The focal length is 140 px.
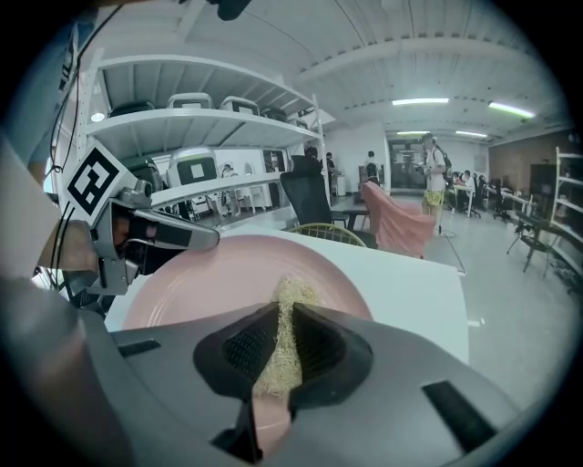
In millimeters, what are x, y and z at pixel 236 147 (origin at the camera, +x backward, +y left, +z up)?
(-1291, 560, 951)

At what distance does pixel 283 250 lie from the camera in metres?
0.184

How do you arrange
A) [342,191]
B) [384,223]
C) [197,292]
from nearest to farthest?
[197,292] → [384,223] → [342,191]

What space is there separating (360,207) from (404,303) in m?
4.081

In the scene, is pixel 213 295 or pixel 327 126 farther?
pixel 327 126

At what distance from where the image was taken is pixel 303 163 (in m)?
1.022

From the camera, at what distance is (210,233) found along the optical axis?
0.165m

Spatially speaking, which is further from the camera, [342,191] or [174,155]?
[342,191]

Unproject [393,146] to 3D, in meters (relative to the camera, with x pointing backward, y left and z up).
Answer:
(-3.805, -3.836, 3.256)

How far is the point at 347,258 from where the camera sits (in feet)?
0.956

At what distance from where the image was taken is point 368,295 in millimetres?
190

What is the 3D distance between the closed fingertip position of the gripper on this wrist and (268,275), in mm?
74

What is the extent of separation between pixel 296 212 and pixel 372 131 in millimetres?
4956

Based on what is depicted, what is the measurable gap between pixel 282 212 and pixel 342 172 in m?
4.240

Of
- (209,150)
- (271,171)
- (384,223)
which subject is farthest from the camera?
(271,171)

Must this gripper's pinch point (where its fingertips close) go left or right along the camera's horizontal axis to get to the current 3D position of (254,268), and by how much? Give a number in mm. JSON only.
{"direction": "left", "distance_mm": 39}

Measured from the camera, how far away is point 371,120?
3311mm

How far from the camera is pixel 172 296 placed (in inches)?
5.82

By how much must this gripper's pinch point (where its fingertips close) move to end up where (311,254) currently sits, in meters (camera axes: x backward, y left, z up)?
(-0.046, -0.033, 0.031)

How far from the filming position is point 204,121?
65.0 cm

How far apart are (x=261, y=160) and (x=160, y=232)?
4.211 meters

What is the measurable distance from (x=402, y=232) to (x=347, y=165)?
440.9 cm

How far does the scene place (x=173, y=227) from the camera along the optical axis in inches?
4.99

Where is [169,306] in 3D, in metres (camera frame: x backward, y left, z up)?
(-0.140, 0.160, -0.096)

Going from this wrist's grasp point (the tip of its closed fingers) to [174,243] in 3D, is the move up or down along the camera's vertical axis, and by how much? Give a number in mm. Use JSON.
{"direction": "up", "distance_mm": 44}

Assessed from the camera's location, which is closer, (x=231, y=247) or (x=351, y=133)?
(x=231, y=247)

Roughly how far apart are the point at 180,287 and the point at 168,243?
73 millimetres
